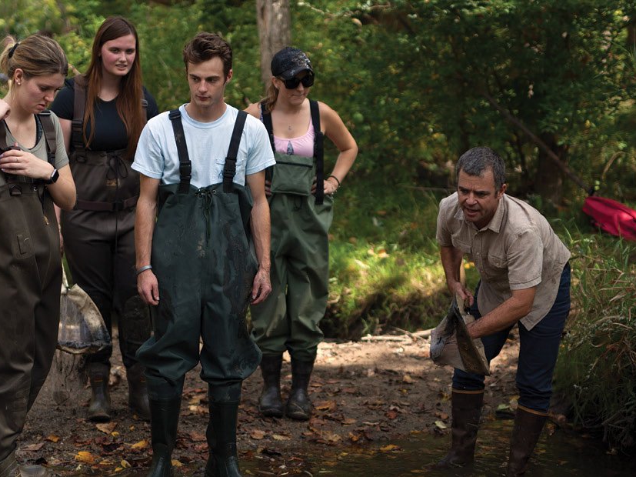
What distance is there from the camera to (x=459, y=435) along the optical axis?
202 inches

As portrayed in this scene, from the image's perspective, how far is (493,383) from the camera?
257 inches

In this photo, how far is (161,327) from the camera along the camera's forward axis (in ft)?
14.5

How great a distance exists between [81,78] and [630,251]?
13.8 ft

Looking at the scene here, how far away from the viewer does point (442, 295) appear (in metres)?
7.86

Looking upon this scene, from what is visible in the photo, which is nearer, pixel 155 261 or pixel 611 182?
pixel 155 261

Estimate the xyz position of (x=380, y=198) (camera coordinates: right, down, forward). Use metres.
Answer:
(0.57, -0.36, 9.53)

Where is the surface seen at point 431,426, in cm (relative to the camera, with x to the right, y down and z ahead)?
(63, 105, 582)

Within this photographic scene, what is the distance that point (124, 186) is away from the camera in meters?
5.04

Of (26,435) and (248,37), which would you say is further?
(248,37)

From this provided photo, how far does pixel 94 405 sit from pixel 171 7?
24.1 feet

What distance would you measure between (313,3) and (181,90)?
1544mm

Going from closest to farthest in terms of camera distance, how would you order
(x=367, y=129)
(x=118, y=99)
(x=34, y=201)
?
(x=34, y=201) → (x=118, y=99) → (x=367, y=129)

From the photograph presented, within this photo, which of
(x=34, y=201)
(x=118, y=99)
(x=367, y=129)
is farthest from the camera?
(x=367, y=129)

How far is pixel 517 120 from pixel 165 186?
5.61 metres

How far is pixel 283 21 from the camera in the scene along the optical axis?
8.41m

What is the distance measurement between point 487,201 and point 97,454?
223 centimetres

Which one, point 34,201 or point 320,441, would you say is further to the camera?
point 320,441

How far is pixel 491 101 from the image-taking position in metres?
9.35

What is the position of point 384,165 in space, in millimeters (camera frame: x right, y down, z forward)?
(607, -678, 9568)

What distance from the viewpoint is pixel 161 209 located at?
4.45 meters

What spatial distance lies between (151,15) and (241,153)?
756cm

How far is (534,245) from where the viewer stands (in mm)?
4611
